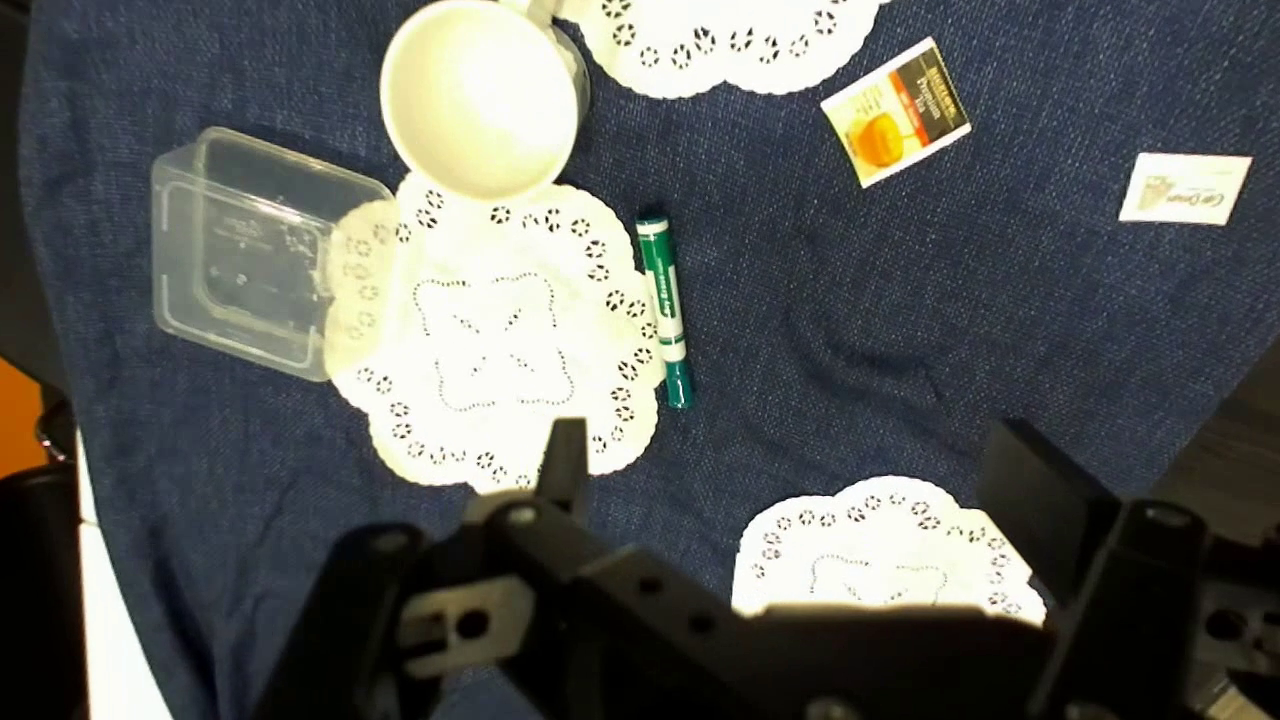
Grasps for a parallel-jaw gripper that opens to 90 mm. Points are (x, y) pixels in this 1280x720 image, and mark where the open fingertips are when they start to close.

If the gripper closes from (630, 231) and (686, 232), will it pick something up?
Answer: No

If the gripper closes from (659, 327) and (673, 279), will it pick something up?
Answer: No

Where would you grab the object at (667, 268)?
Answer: [[638, 317], [698, 312]]

